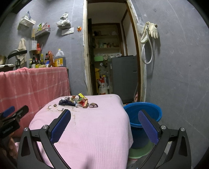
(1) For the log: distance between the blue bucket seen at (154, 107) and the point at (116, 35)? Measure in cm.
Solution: 217.6
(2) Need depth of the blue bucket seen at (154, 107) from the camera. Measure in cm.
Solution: 45.6
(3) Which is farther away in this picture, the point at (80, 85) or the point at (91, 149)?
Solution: point at (80, 85)
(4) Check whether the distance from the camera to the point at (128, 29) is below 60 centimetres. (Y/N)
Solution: N
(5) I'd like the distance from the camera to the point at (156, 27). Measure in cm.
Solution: 57.2
